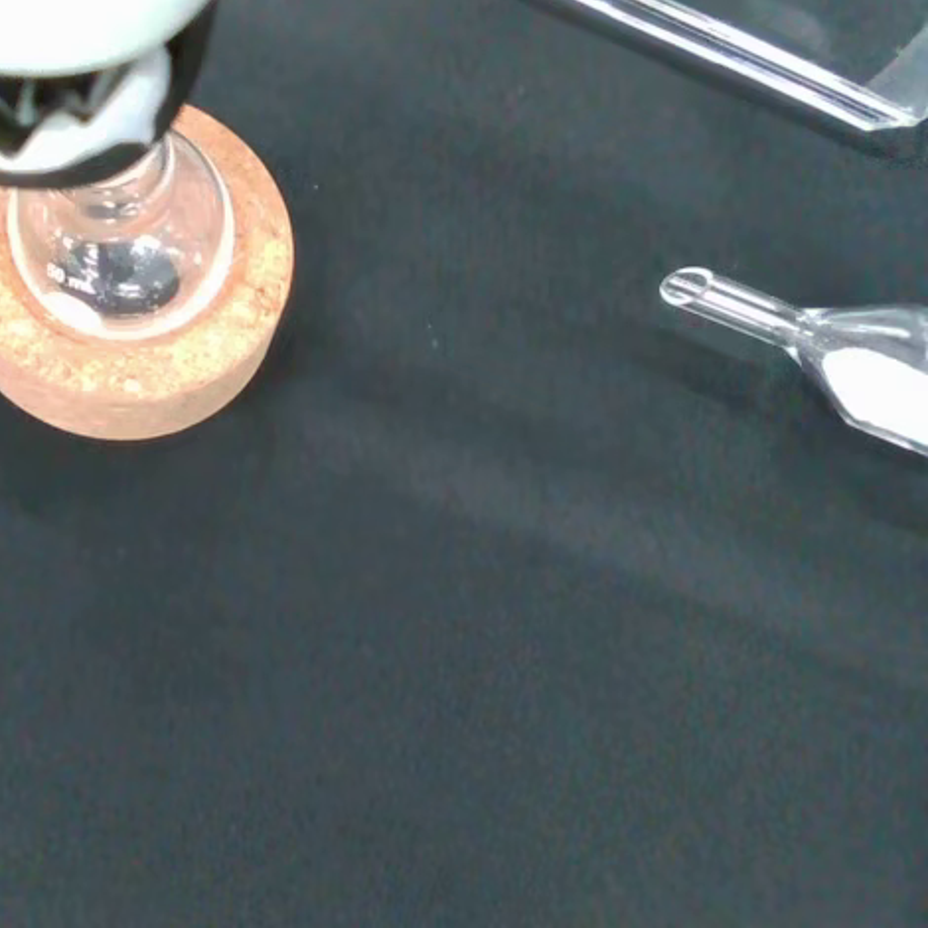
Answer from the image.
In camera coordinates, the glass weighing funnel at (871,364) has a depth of 324 millimeters.
